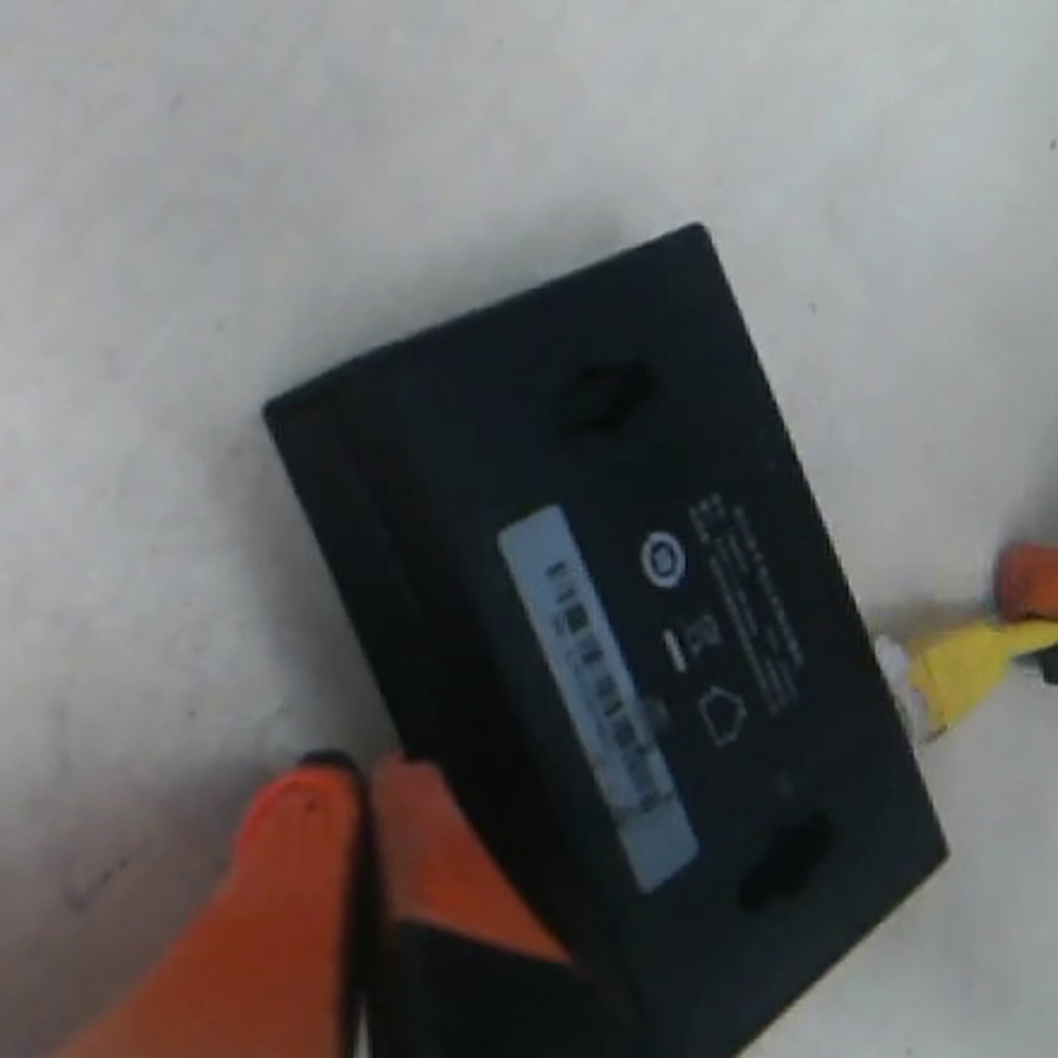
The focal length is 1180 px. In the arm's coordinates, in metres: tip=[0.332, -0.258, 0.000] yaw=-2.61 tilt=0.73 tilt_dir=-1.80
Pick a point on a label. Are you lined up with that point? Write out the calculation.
Label: pixel (595, 698)
Where the gripper would land if lowered straight down: (338, 832)
Error right in the picture: about 0.012 m
Error up in the picture: about 0.014 m
Picture right, in the arm's axes = (cos(yaw), sin(yaw)) = (cos(-2.61), sin(-2.61)) = (-0.862, -0.507)
Picture up, in the arm's axes = (-sin(yaw), cos(yaw)) = (0.507, -0.862)
Move = error right * picture right + error up * picture up = 0.012 * (-0.862, -0.507) + 0.014 * (0.507, -0.862) = (-0.003, -0.018) m
New position = tip + move = (0.332, -0.258) + (-0.003, -0.018) = (0.329, -0.276) m
Length of the move = sqrt((-0.003)^2 + (-0.018)^2) = 0.018 m
Lined up (within 0.02 m)? 0.018 < 0.02, so yes
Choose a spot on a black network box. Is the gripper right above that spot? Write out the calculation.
Black network box: pixel (722, 434)
Where the gripper would land if lowered straight down: (338, 832)
Error right in the picture: about 0.032 m
Error up in the picture: about 0.042 m
Picture right, in the arm's axes = (cos(yaw), sin(yaw)) = (cos(-2.61), sin(-2.61)) = (-0.862, -0.507)
Picture up, in the arm's axes = (-sin(yaw), cos(yaw)) = (0.507, -0.862)
Move = error right * picture right + error up * picture up = 0.032 * (-0.862, -0.507) + 0.042 * (0.507, -0.862) = (-0.006, -0.052) m
New position = tip + move = (0.332, -0.258) + (-0.006, -0.052) = (0.326, -0.310) m
Length of the move = sqrt((-0.006)^2 + (-0.052)^2) = 0.052 m
Lined up (within 0.02 m)? 0.052 >= 0.02, so no
